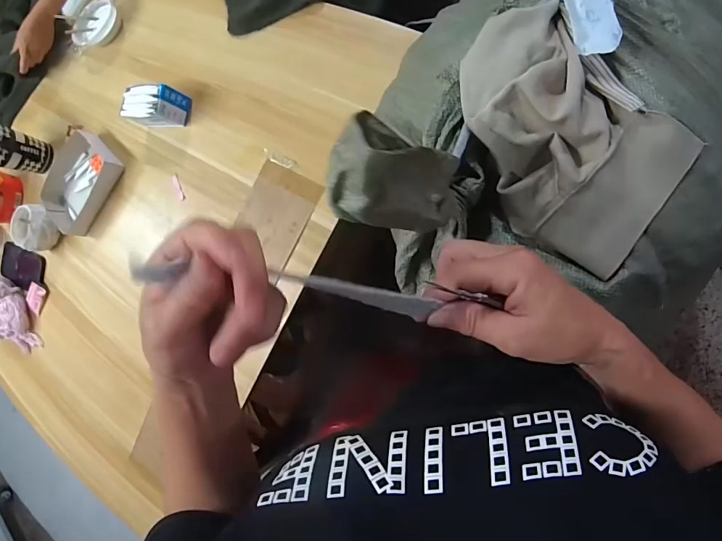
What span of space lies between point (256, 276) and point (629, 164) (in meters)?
0.340

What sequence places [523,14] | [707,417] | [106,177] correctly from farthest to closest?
[106,177]
[523,14]
[707,417]

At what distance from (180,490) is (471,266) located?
280 millimetres

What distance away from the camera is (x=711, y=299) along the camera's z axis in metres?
1.050

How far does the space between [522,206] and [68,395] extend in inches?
33.22

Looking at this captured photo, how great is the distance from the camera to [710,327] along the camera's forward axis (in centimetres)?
104.9

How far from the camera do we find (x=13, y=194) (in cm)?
74.2

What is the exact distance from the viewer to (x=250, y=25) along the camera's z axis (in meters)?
0.629

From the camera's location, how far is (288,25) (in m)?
0.626

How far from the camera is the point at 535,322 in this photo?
24.3 centimetres

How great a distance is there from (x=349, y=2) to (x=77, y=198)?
592mm

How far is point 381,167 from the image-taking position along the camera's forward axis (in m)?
0.277

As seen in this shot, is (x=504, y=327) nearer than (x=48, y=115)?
Yes

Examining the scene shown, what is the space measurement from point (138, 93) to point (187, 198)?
18.9cm

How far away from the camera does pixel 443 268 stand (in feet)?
0.910

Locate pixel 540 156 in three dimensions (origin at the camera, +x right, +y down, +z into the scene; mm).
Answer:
(163, -103, 377)

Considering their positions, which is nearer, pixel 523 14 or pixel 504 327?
pixel 504 327

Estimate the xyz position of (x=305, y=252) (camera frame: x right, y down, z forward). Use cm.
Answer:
(-7.5, -2.5, 60.9)

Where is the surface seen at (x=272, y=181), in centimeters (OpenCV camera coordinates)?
(-12.6, -12.7, 62.4)

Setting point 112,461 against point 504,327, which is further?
point 112,461

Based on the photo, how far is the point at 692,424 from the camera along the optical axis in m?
0.221

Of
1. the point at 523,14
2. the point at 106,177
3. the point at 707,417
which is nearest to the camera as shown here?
the point at 707,417

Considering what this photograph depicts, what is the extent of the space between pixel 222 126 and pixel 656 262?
607 millimetres
